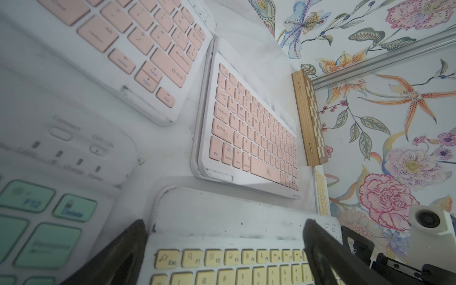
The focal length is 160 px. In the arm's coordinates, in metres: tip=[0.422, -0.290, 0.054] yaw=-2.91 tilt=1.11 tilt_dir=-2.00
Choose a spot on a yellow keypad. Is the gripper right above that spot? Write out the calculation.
Yellow keypad: at (247, 258)
Where the gripper would land: (195, 224)
Offset right in the picture ≈ 0.048 m
Offset up in the picture ≈ -0.029 m
Picture right, in the arm's axes = (cos(yaw), sin(yaw)) = (cos(-2.91), sin(-2.91)) = (-0.973, -0.230)
Picture up, in the arm's axes = (-sin(yaw), cos(yaw)) = (0.230, -0.973)
Move = offset right · picture right + offset up · picture up = 0.048 · (-0.973, -0.230) + (-0.029) · (0.230, -0.973) = (-0.053, 0.017) m
Target = tip + move = (0.422, -0.290) + (-0.053, 0.017) = (0.369, -0.273) m
Length of the move = √((-0.053)² + 0.017²) = 0.056 m
Lined up (within 0.02 m)? 0.056 ≥ 0.02, so no
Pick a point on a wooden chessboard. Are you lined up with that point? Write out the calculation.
Wooden chessboard: at (306, 101)
Where the gripper would land: (195, 224)
Offset right in the picture ≈ 0.336 m
Offset up in the picture ≈ 0.233 m
Picture right, in the arm's axes = (cos(yaw), sin(yaw)) = (cos(-2.91), sin(-2.91)) = (-0.973, -0.230)
Picture up, in the arm's axes = (-sin(yaw), cos(yaw)) = (0.230, -0.973)
Move = offset right · picture right + offset up · picture up = 0.336 · (-0.973, -0.230) + 0.233 · (0.230, -0.973) = (-0.273, -0.304) m
Target = tip + move = (0.422, -0.290) + (-0.273, -0.304) = (0.149, -0.594) m
Length of the move = √((-0.273)² + (-0.304)²) = 0.409 m
Lined up (within 0.02 m)? 0.409 ≥ 0.02, so no
